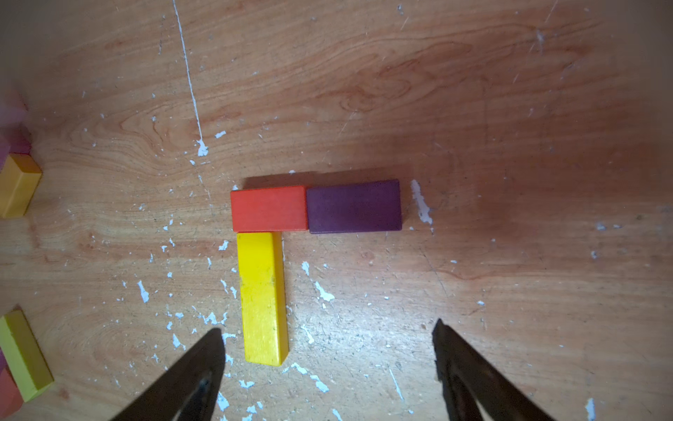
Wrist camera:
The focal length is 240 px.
Is the scuffed wooden tabletop seen at (510, 109) further away from the camera than the spot at (116, 61)? Write 1 for yes and 0 for no. 0
From where this photo was taken, how far away is the flat red-orange rectangular block seen at (268, 208)? Give it in millimetres. approximately 166 mm
The flat red-orange rectangular block seen at (268, 208) and the spot at (269, 382): distance? Give it in millimetres. approximately 132 mm
